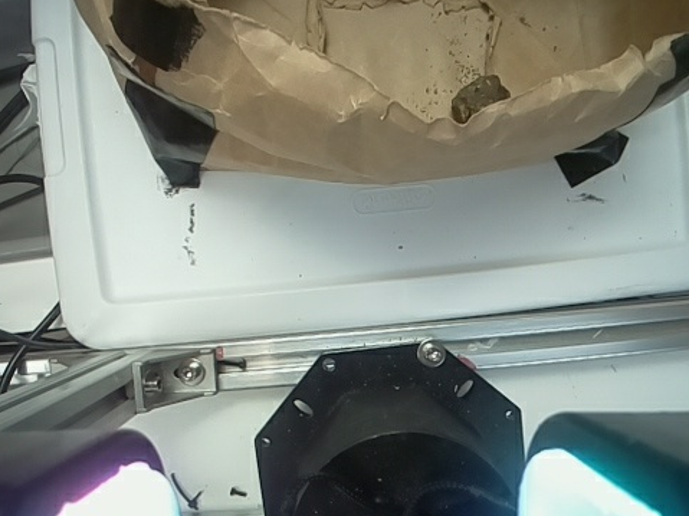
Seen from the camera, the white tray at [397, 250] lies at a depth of 11in.
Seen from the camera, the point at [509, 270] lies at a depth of 11in.
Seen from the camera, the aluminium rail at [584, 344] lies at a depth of 11in.
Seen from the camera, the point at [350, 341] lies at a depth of 11in.
